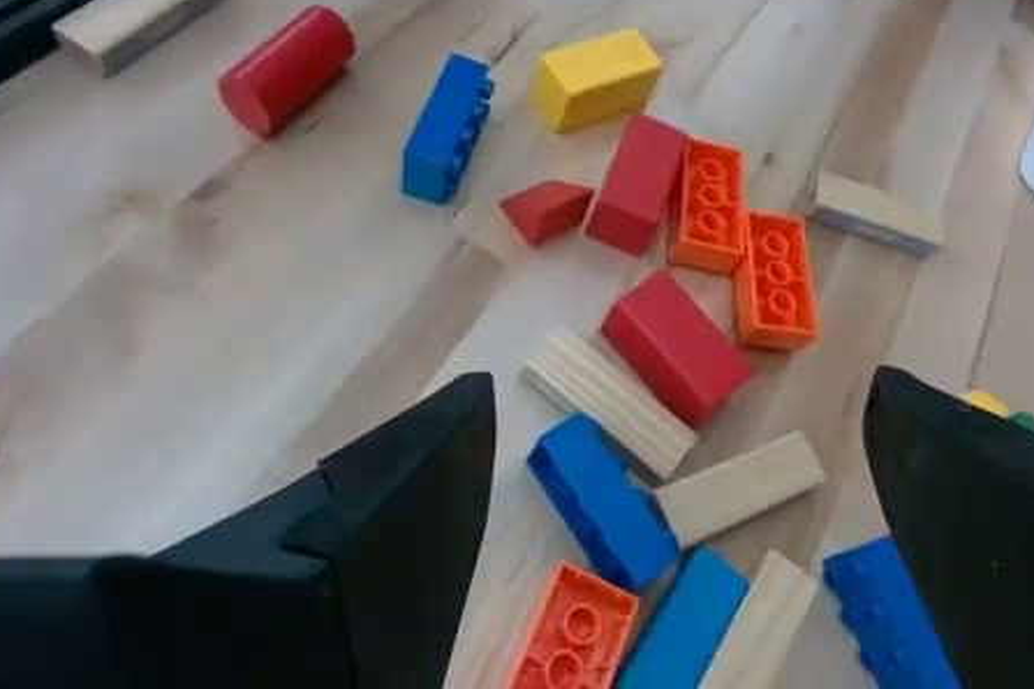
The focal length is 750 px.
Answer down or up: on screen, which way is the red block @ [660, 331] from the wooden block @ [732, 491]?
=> up
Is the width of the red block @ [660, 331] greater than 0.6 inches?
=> yep
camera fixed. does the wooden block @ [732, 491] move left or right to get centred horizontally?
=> left
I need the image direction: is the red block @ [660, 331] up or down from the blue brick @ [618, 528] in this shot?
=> up
